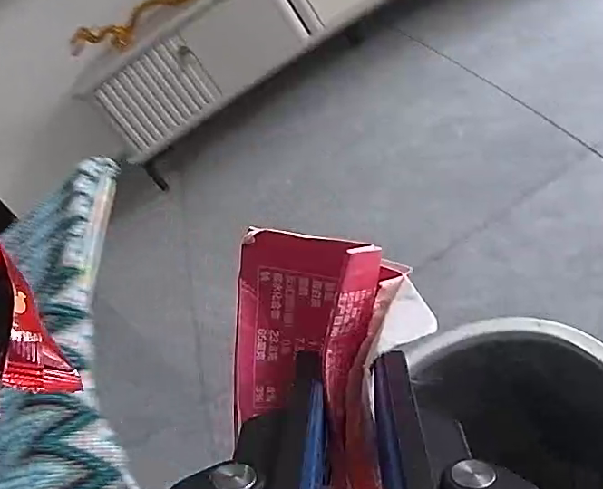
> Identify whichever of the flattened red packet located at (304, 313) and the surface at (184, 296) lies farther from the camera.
the surface at (184, 296)
